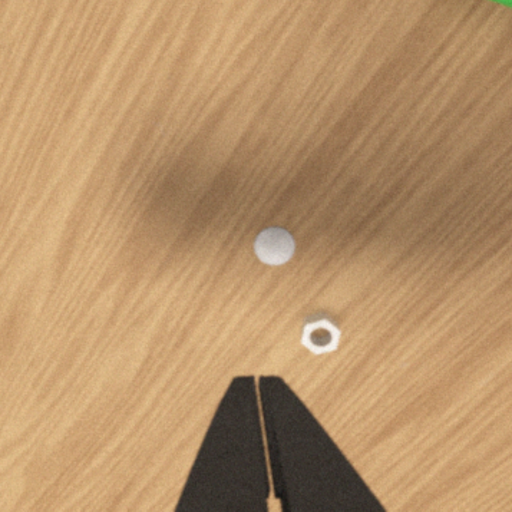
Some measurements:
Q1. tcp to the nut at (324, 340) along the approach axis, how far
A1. 7 centimeters

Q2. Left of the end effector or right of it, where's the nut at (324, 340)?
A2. right

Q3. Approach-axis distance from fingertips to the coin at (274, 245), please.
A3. 8 centimeters

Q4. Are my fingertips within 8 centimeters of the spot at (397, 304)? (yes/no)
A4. no

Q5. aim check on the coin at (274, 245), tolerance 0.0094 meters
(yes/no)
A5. no

